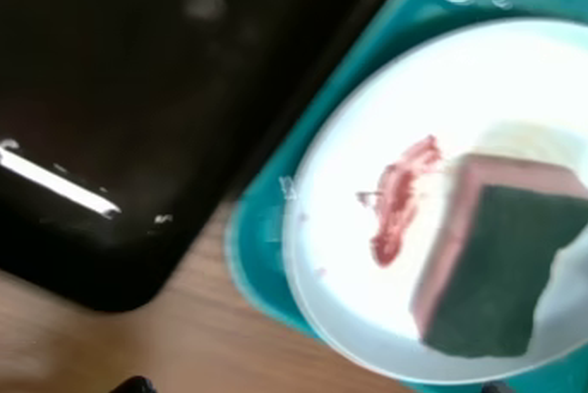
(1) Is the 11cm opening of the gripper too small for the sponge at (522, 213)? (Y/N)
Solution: N
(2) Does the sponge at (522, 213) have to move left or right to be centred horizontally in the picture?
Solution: Left
